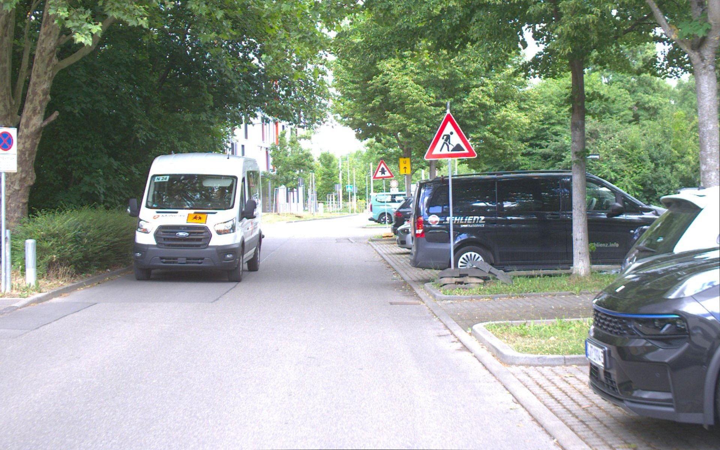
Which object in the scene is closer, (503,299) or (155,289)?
(503,299)

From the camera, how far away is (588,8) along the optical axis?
16304mm

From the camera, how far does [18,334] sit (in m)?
14.5

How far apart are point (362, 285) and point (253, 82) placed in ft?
45.8

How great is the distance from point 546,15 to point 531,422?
31.8ft

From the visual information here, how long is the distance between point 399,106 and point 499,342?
3694 centimetres

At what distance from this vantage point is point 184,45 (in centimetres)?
3318

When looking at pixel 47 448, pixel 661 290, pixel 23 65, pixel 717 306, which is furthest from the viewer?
pixel 23 65

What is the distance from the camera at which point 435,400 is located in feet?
32.8

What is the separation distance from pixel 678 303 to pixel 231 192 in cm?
1902

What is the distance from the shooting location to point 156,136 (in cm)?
3192

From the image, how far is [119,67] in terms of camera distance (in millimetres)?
32000

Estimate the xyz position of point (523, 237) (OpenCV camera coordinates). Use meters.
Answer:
(2.88, 0.29, 22.37)

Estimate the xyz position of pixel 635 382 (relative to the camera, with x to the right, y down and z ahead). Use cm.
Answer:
(154, 89, 712)

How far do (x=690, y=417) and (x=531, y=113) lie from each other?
1558 inches

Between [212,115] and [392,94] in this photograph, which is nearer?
[212,115]

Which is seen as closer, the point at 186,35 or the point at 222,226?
the point at 222,226

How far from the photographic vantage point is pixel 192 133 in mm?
33714

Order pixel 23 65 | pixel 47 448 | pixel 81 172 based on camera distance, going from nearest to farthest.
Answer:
1. pixel 47 448
2. pixel 23 65
3. pixel 81 172

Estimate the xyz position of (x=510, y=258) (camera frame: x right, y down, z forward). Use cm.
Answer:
(265, 66, 2233)

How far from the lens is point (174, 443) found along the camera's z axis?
26.7 feet

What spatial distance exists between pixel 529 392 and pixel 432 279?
13565mm

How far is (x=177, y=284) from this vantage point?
22588 mm
